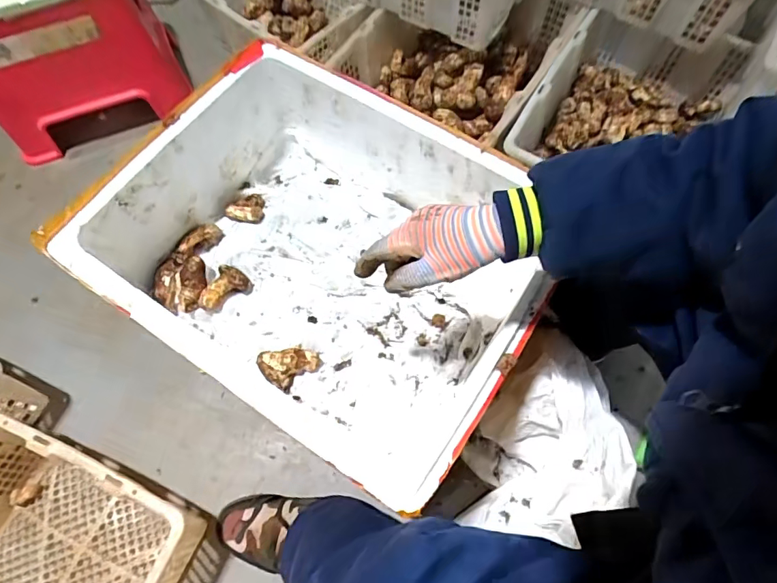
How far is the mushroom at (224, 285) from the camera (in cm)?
77.1
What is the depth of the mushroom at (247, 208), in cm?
82.2
